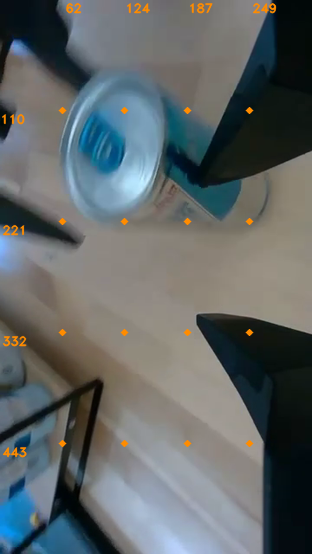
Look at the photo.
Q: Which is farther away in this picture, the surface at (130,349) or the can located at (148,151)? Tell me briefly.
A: Farther: the surface at (130,349)
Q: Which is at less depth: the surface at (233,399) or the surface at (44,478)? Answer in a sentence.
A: That would be the surface at (233,399).
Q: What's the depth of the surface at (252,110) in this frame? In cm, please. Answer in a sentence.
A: It's about 6.5cm away.
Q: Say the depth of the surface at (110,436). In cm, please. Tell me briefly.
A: Looks like 32.3cm.
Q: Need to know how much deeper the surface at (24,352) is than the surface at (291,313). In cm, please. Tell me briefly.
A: 14.1cm, approximately.
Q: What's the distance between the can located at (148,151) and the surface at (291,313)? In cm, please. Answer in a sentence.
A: I'd say 15.4cm.
